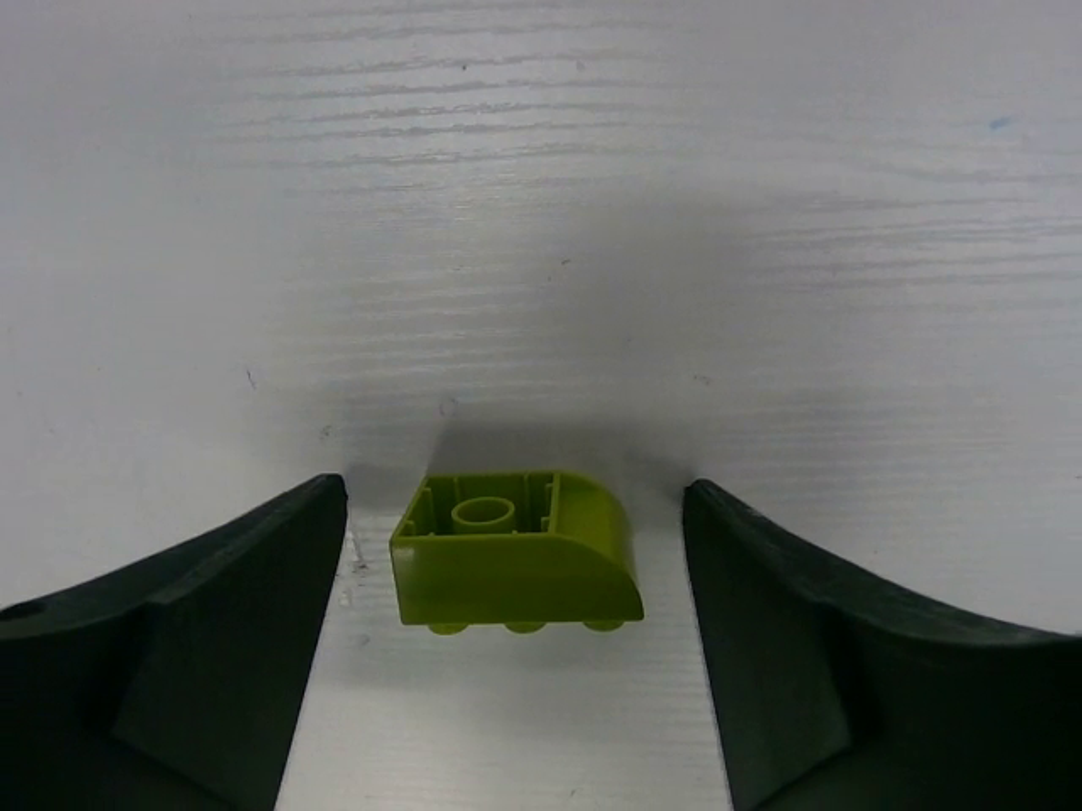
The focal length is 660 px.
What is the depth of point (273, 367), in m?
0.15
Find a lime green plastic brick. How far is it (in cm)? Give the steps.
Position in the image: (516, 549)
Opposite edges: (393, 557), (629, 548)
Size in the image = sqrt((629 - 393)^2 + (557 - 548)^2) = 236 px
Actual size: about 4.7 cm
Distance from the camera = focal length * actual size / size in the image = 660 * 4.7 / 236 = 13.1 cm
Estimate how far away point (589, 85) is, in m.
0.12
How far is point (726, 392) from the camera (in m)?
0.14
